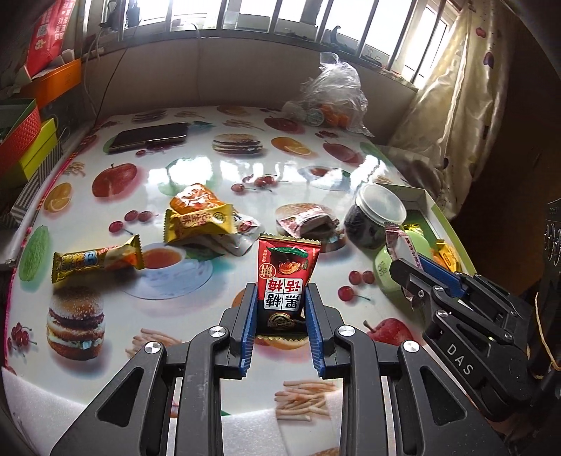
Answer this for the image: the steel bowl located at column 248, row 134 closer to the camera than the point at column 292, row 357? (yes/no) steel bowl not found
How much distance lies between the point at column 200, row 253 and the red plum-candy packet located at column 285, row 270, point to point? around 13.4 cm
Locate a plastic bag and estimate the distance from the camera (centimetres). column 333, row 94, 43.2 cm
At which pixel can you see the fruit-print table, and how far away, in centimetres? column 196, row 175, 29.3 cm
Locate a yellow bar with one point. column 96, row 261
